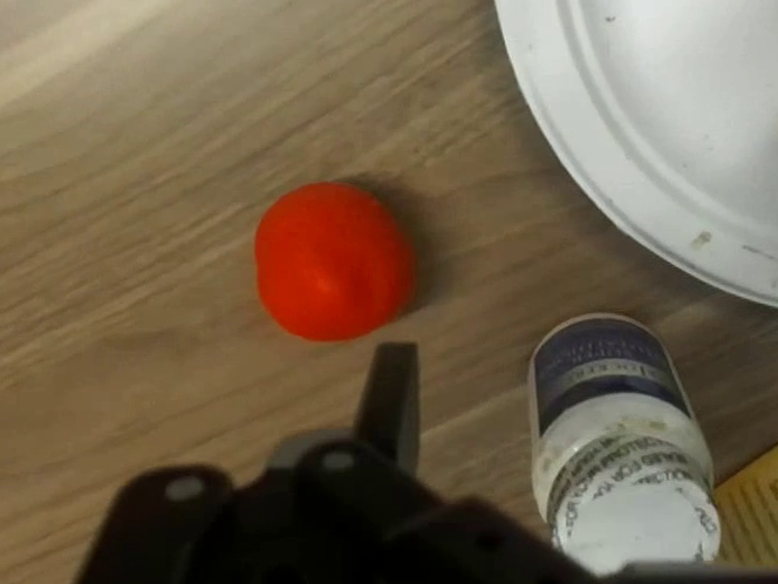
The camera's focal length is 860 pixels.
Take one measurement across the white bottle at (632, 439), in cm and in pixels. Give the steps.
Actual size ≈ 4.2 cm
Opposite edges: (533, 453), (699, 430)
Apparent size = √((699 − 533)² + (453 − 430)²) = 168 px
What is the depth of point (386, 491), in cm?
10.8
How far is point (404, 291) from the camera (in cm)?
23.8
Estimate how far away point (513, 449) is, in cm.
28.7
